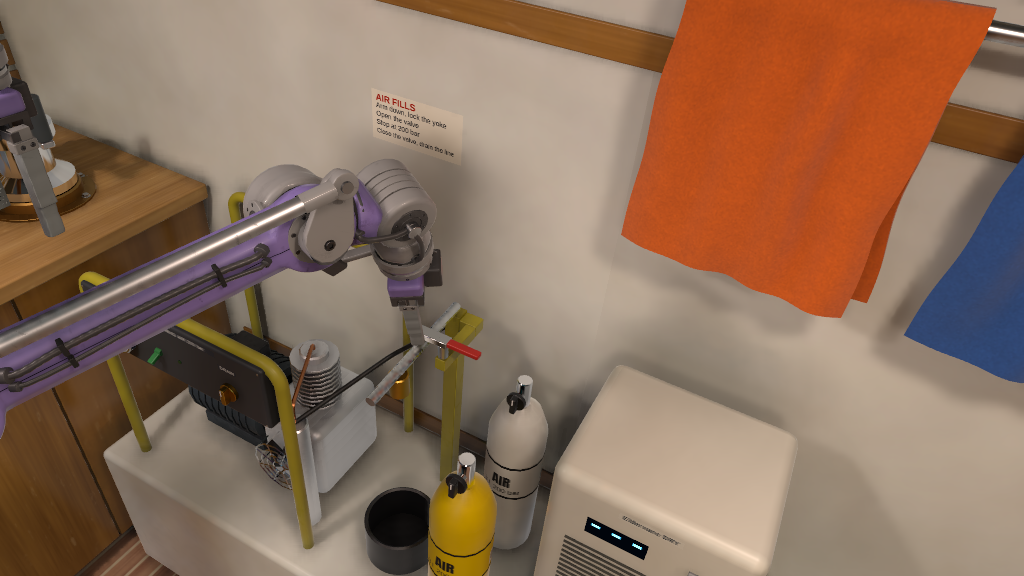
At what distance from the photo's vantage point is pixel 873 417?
42.29 inches

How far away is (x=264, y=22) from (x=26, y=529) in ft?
3.98

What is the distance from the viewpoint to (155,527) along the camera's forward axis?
1.62m

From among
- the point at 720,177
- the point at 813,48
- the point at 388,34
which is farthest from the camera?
the point at 388,34

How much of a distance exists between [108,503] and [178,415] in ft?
1.00

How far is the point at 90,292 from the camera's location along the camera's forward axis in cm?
48.2

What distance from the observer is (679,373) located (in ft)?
3.98

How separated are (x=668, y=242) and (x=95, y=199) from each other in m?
1.24

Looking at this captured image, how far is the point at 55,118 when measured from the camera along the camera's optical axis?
5.691 feet

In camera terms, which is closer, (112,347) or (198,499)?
(112,347)

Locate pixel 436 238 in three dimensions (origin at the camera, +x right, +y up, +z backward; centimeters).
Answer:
(-14.7, 9.7, -132.1)

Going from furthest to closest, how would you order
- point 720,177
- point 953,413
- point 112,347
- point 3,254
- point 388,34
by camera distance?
1. point 3,254
2. point 388,34
3. point 953,413
4. point 720,177
5. point 112,347

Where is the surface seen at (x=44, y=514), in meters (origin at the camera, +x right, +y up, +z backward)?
(-1.046, -0.507, -1.515)

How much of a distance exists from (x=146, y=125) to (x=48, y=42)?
1.008 ft

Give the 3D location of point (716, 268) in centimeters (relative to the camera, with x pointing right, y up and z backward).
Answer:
(28.8, 2.7, -95.3)

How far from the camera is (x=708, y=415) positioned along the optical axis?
3.364 feet

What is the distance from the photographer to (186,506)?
56.95 inches

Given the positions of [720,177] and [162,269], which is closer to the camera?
[162,269]

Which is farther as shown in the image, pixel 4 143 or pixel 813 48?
pixel 4 143

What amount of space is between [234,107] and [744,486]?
47.13 inches

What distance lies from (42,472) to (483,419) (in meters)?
0.96

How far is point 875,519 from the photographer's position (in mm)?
1175

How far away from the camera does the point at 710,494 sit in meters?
0.91
